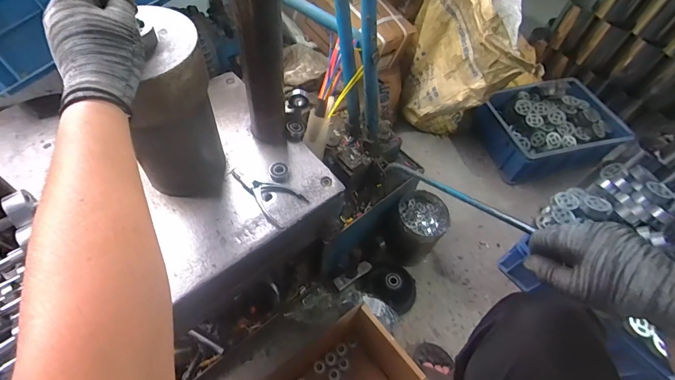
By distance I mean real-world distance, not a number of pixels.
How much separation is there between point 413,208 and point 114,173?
75.1cm

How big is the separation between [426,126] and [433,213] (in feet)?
1.611

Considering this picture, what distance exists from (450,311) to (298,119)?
26.52 inches

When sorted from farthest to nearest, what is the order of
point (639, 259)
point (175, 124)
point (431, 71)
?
point (431, 71)
point (175, 124)
point (639, 259)

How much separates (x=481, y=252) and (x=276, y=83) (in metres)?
0.826

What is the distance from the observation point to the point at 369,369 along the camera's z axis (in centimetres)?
87.2

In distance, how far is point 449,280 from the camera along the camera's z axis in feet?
3.459

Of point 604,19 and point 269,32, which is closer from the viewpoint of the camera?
point 269,32

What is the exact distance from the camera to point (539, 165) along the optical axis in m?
1.235

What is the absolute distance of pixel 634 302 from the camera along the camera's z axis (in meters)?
0.359

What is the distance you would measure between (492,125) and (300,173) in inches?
34.04

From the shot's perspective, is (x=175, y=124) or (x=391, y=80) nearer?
(x=175, y=124)

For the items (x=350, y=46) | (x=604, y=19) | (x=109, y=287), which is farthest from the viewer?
(x=604, y=19)

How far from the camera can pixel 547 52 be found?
1.487 metres

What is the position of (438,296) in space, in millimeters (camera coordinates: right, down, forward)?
(274, 290, 1020)

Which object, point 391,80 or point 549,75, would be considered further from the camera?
point 549,75

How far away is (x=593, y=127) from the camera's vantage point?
1.282 m

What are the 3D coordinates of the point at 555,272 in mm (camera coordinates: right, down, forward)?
(232, 88, 403)

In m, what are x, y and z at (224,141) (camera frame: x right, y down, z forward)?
(-0.212, -0.091, 0.664)

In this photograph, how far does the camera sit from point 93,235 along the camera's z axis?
0.759ft

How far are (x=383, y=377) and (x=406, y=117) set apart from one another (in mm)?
824

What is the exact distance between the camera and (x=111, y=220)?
0.244m

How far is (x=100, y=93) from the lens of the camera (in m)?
0.306
